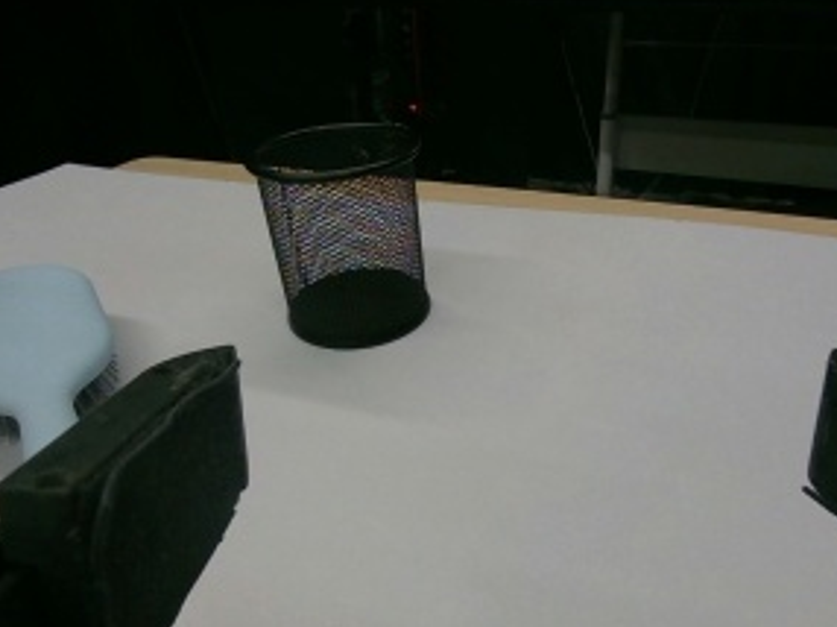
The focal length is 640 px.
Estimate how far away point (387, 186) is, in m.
0.308
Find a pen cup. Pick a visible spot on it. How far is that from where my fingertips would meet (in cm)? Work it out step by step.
Where the fingertips would meet: pixel (519, 369), depth ≈ 11.2 cm
Pen cup: pixel (343, 232), depth ≈ 31.0 cm
Ahead = object depth - fingertip depth = 31.0 - 11.2 = 19.8 cm
Right of the fingertips ≈ -7.0 cm
Down from the fingertips ≈ -5.5 cm
Total distance = sqrt(ahead^2 + right^2 + down^2) = sqrt(19.8^2 + (-7.0)^2 + (-5.5)^2) = 21.7 cm
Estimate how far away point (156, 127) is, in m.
1.493
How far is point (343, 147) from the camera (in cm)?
34.1
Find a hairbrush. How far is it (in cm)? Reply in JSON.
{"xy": [30, 350], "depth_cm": 28.6}
